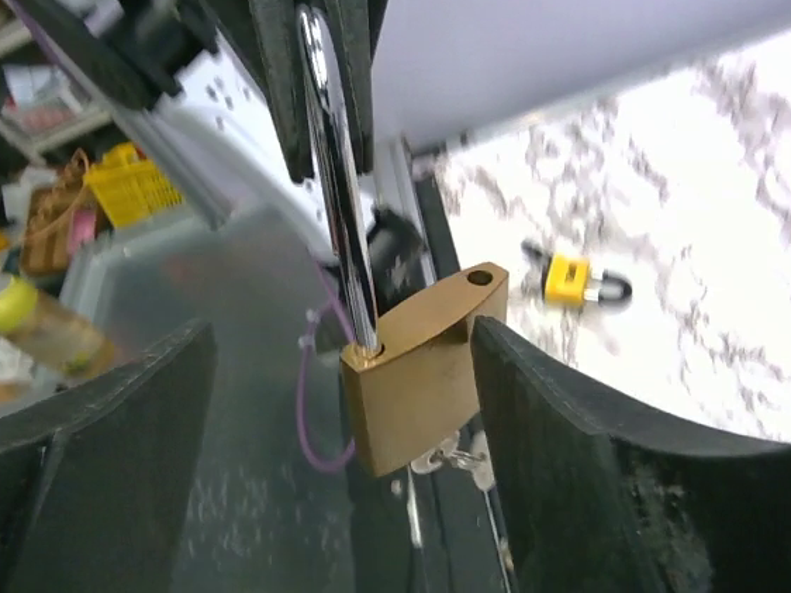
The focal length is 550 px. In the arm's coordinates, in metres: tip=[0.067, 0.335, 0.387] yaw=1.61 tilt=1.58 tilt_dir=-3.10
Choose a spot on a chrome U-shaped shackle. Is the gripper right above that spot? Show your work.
Chrome U-shaped shackle: pixel (331, 145)
Going straight down, the gripper lands at: (533, 583)
Gap right in the picture ≈ 0.019 m (measured in the arm's xy plane; from this camera angle, the point appears left of the landing spot)
Gap up in the picture ≈ 0.008 m
Picture right, in the arm's axes = (cos(yaw), sin(yaw)) = (cos(1.61), sin(1.61)) = (-0.039, 0.999)
Picture up, in the arm's axes = (-sin(yaw), cos(yaw)) = (-0.999, -0.039)
Move = gap right × picture right + gap up × picture up = 0.019 × (-0.039, 0.999) + 0.008 × (-0.999, -0.039) = (-0.009, 0.019) m
New position = tip + move = (0.067, 0.335) + (-0.009, 0.019) = (0.058, 0.354) m
Distance to move = √((-0.009)² + 0.019²) = 0.021 m
Lined up (within 0.02 m)? 0.021 ≥ 0.02, so no
